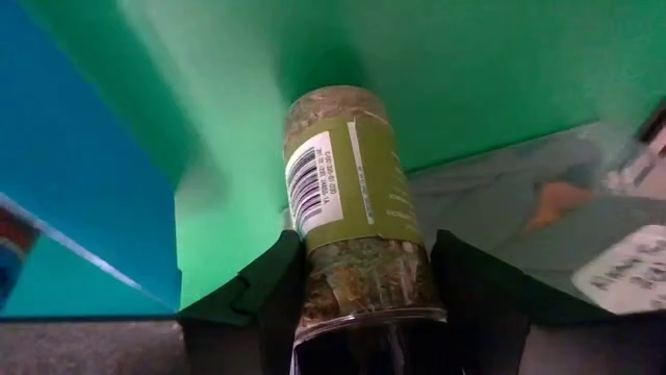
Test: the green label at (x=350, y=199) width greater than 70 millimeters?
no
